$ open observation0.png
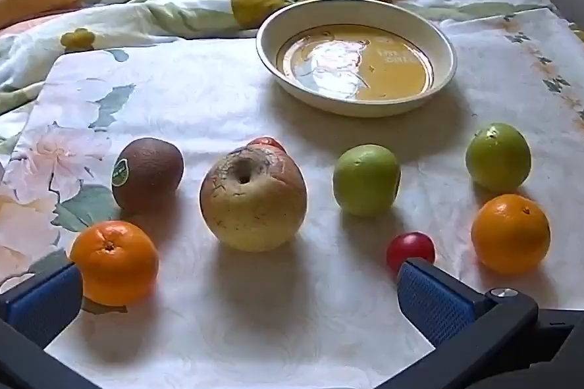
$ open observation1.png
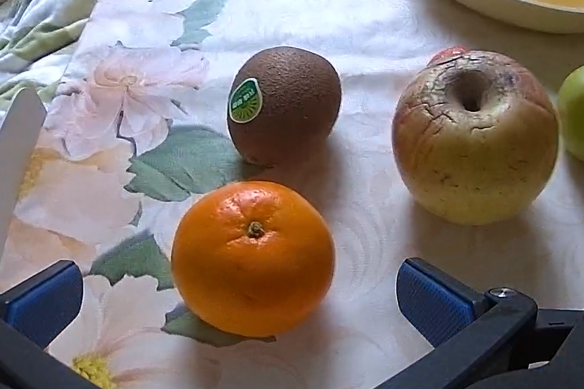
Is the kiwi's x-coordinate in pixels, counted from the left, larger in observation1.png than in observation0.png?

yes

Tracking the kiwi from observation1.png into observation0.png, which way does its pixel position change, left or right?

left

